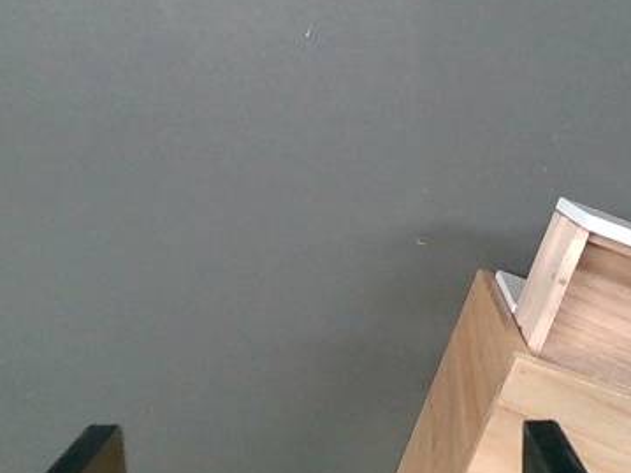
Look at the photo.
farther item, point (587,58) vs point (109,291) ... point (109,291)
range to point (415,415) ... 63.1 centimeters
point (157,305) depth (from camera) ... 64.1 centimeters
